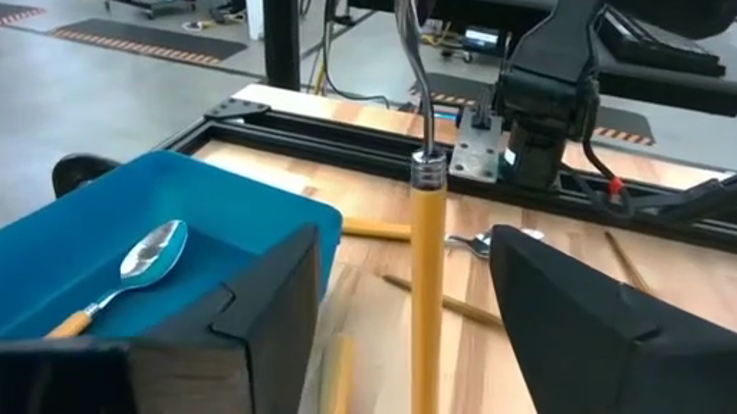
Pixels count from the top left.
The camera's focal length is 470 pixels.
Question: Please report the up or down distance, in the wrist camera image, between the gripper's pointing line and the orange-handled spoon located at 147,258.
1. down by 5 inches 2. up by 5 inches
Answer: 1. down by 5 inches

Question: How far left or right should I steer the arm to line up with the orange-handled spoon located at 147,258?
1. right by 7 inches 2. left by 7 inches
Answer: 2. left by 7 inches

